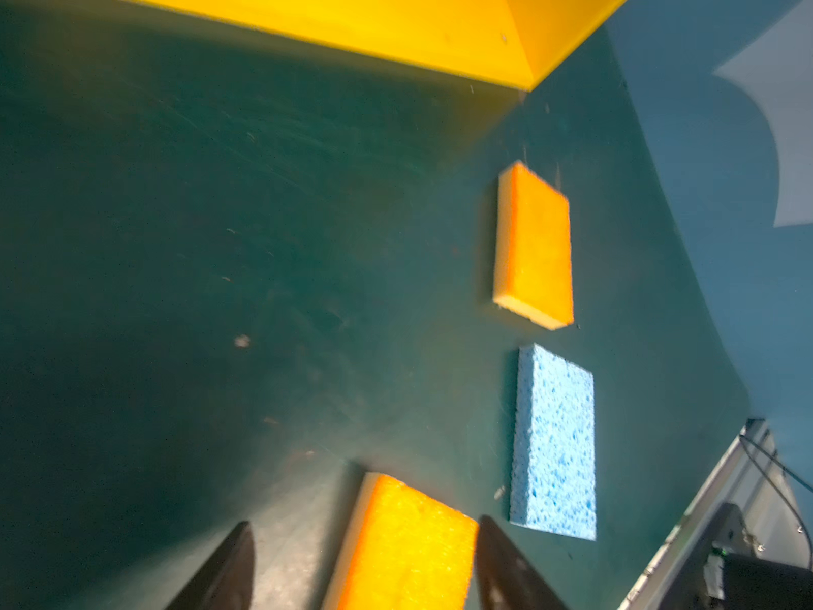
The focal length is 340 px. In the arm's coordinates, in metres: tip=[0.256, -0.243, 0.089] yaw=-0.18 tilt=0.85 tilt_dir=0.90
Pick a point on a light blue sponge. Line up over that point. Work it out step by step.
Light blue sponge: pixel (553, 477)
Where the gripper would land: (280, 492)
Gap right in the picture ≈ 0.184 m
Gap up in the picture ≈ -0.003 m
Picture right, in the arm's axes = (cos(yaw), sin(yaw)) = (cos(-0.18), sin(-0.18)) = (0.984, -0.179)
Picture up, in the arm's axes = (-sin(yaw), cos(yaw)) = (0.179, 0.984)
Move = gap right * picture right + gap up * picture up = 0.184 * (0.984, -0.179) + (-0.003) * (0.179, 0.984) = (0.181, -0.036) m
Target = tip + move = (0.256, -0.243) + (0.181, -0.036) = (0.437, -0.279) m
Distance to move = sqrt(0.181^2 + (-0.036)^2) = 0.185 m
Lined up before the move (within 0.02 m)? 0.185 >= 0.02, so no
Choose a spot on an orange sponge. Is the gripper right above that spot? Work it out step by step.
Orange sponge: pixel (532, 263)
Where the gripper would land: (280, 492)
Gap right in the picture ≈ 0.177 m
Gap up in the picture ≈ 0.140 m
Picture right, in the arm's axes = (cos(yaw), sin(yaw)) = (cos(-0.18), sin(-0.18)) = (0.984, -0.179)
Picture up, in the arm's axes = (-sin(yaw), cos(yaw)) = (0.179, 0.984)
Move = gap right * picture right + gap up * picture up = 0.177 * (0.984, -0.179) + 0.140 * (0.179, 0.984) = (0.199, 0.106) m
Target = tip + move = (0.256, -0.243) + (0.199, 0.106) = (0.455, -0.137) m
Distance to move = sqrt(0.199^2 + 0.106^2) = 0.225 m
Lined up (within 0.02 m)? 0.225 >= 0.02, so no
